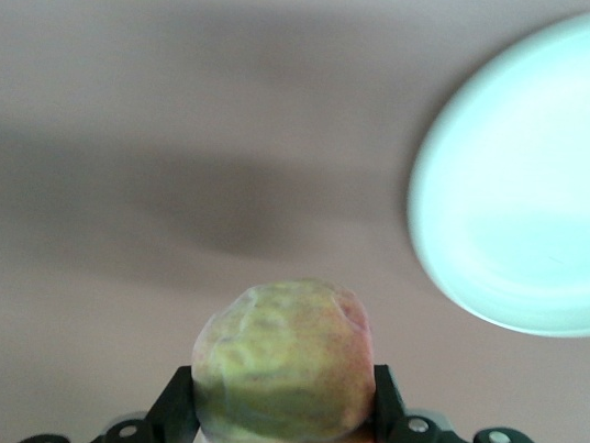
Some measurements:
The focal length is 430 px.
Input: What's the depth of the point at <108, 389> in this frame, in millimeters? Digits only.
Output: 464
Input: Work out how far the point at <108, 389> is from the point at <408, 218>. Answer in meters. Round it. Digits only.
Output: 0.37
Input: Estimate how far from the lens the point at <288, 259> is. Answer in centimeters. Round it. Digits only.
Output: 35
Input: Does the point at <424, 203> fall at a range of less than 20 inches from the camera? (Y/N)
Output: Y.
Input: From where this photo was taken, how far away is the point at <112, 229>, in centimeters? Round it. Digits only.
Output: 36
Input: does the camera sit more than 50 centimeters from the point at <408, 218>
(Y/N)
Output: N.
